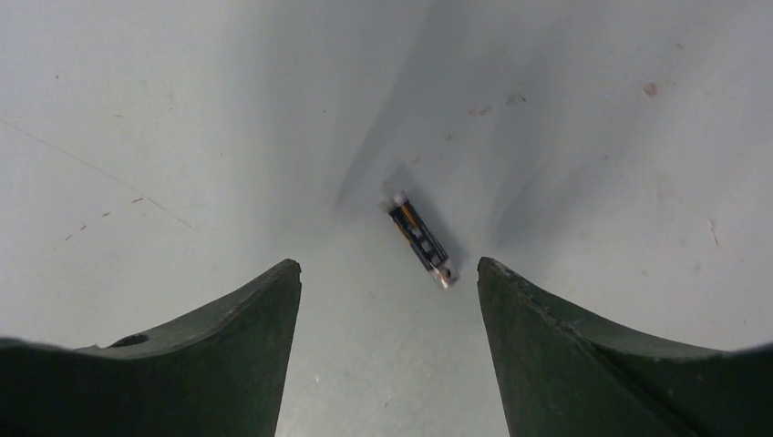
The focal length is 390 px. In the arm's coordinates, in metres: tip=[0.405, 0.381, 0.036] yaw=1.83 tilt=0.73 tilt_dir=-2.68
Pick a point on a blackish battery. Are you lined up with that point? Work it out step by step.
Blackish battery: pixel (425, 245)
Spot straight below the gripper: (395, 254)
Offset right in the image ≈ 0.013 m
Offset up in the image ≈ 0.005 m
Image right, in the arm's axes = (cos(yaw), sin(yaw)) = (cos(1.83), sin(1.83)) = (-0.256, 0.967)
Image up, in the arm's axes = (-sin(yaw), cos(yaw)) = (-0.967, -0.256)
Move = offset right × image right + offset up × image up = 0.013 × (-0.256, 0.967) + 0.005 × (-0.967, -0.256) = (-0.008, 0.011) m
New position = tip + move = (0.405, 0.381) + (-0.008, 0.011) = (0.397, 0.392) m
Length of the move = √((-0.008)² + 0.011²) = 0.014 m
Lined up (within 0.02 m)? 0.014 < 0.02, so yes
